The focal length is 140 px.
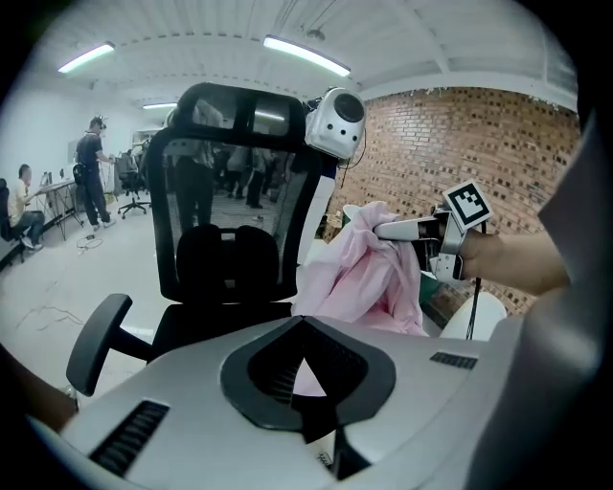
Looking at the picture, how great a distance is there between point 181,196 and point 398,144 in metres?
2.30

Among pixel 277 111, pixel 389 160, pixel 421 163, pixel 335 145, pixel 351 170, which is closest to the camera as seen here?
pixel 277 111

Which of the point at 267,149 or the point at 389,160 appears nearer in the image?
the point at 267,149

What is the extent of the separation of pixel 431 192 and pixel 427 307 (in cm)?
123.5

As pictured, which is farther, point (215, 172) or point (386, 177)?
point (386, 177)

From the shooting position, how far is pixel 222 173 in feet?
1.13

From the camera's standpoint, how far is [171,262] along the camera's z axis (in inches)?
13.20

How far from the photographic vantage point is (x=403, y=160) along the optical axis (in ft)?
4.83

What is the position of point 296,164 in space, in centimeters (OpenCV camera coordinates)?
(-2.1, -23.5, 40.8)

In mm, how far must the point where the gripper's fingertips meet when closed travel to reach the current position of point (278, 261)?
362

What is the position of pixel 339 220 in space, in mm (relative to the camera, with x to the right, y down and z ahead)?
(588, -336, 2290)

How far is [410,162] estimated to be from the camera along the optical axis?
139.2cm

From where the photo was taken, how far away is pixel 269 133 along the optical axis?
1.121 ft

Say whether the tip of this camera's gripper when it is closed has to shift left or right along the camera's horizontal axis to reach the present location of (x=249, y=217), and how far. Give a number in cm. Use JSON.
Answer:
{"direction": "left", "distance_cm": 16.4}

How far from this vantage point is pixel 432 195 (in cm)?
120.7

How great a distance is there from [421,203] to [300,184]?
1.63 meters

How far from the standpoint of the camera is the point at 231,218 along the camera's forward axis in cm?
38.3

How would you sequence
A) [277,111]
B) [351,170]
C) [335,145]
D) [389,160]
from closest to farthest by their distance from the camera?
[277,111] → [335,145] → [389,160] → [351,170]

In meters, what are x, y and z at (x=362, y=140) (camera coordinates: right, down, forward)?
(1.001, -1.712, 2.049)

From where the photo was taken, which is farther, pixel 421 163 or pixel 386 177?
pixel 386 177

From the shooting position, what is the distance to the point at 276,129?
0.34 m

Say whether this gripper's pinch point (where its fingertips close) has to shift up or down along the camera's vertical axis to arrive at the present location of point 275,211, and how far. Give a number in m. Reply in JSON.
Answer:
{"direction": "up", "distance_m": 0.145}

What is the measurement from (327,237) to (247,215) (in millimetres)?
1865

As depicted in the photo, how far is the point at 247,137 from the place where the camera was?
1.099 feet

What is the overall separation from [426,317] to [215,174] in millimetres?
1953

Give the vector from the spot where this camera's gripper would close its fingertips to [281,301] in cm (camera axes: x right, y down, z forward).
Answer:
(-9.0, 17.3, 39.9)

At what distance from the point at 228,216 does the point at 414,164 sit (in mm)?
2007
